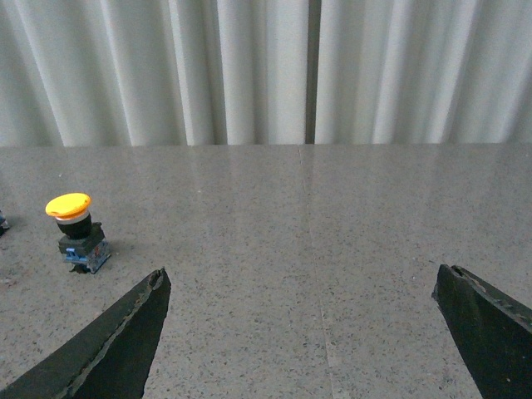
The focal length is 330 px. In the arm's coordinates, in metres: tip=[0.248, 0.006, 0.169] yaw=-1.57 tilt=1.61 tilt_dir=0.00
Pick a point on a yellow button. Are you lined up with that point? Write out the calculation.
Yellow button: pixel (75, 230)
Where the gripper would land if lowered straight down: below the picture
Offset right in the picture ≈ -0.196 m
Offset up in the picture ≈ 0.190 m
Picture right, in the arm's axes = (cos(yaw), sin(yaw)) = (cos(-1.57), sin(-1.57)) = (0.001, -1.000)
Picture up, in the arm's axes = (-sin(yaw), cos(yaw)) = (1.000, 0.001)
Move = offset right × picture right + offset up × picture up = -0.196 × (0.001, -1.000) + 0.190 × (1.000, 0.001) = (0.190, 0.196) m
Goal = tip + move = (0.248, 0.006) + (0.190, 0.196) = (0.438, 0.202) m
Length of the move = √(0.190² + 0.196²) = 0.273 m
Lined up (within 0.02 m)? 0.273 ≥ 0.02, so no
